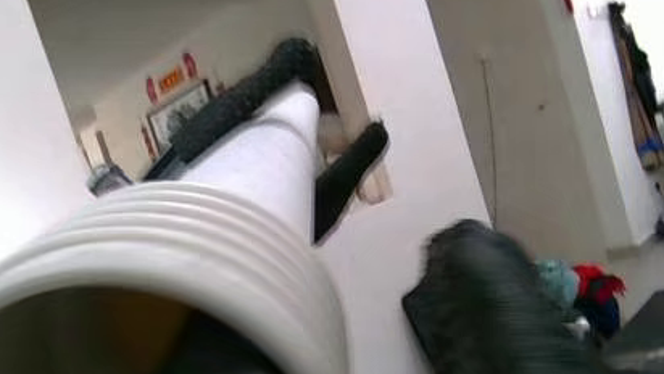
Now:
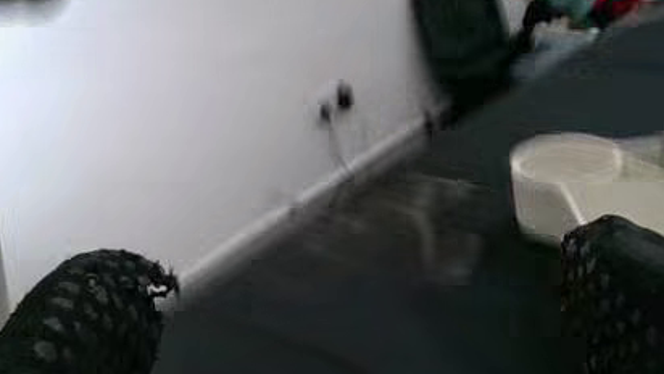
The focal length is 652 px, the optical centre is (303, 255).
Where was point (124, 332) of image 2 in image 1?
on the gripper
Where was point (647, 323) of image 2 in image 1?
on the gripper
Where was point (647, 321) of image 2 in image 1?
on the gripper
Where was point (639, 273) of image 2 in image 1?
on the gripper
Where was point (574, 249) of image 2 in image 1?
on the gripper
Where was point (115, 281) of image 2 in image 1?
on the gripper
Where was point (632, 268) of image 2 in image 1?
on the gripper
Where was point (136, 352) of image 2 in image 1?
on the gripper
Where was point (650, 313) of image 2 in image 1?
on the gripper
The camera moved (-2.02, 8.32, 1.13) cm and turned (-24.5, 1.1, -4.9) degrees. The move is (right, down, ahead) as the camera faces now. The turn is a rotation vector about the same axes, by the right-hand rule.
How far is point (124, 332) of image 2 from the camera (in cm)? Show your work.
Match in image 1: it moves with the camera, so can't triangulate
Depth by eye: about 8.4 cm
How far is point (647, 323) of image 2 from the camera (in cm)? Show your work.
Match in image 1: it moves with the camera, so can't triangulate
Depth by eye: about 7.7 cm
